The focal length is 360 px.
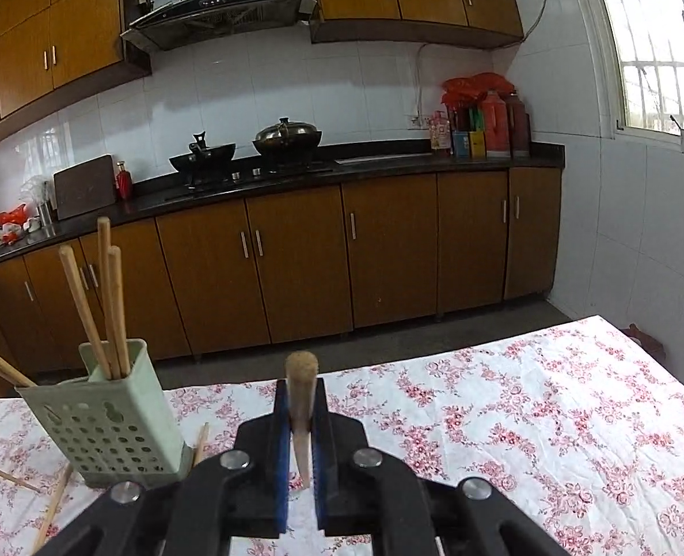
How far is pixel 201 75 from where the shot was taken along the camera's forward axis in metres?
1.531

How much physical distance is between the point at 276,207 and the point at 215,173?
0.376 meters

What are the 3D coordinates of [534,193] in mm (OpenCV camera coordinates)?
(931, -414, 1489)

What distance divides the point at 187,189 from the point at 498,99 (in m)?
1.558

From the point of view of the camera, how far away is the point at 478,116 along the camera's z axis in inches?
65.50

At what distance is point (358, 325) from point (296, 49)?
1452 mm

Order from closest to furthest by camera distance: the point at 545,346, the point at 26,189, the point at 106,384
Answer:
1. the point at 106,384
2. the point at 545,346
3. the point at 26,189

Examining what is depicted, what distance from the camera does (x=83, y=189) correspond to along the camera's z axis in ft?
5.004

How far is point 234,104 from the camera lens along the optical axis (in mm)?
1622

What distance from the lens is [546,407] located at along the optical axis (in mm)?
334

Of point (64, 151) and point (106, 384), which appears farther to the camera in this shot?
point (64, 151)

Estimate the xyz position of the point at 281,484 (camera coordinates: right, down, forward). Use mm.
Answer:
(-13, 48, 71)

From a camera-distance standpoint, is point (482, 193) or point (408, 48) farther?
point (408, 48)

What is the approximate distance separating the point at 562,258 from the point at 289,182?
141.6 cm

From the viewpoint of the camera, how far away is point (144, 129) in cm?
155.9

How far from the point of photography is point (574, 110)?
4.163 feet

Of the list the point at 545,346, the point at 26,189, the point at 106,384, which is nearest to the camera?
the point at 106,384

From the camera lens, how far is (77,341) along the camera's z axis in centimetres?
133.3

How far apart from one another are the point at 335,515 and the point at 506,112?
1.887 metres

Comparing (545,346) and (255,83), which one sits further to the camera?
(255,83)

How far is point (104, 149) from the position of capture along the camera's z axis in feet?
5.053

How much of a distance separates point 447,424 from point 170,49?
2.024 meters

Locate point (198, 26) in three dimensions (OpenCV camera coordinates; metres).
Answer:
(-0.618, -1.202, 1.254)
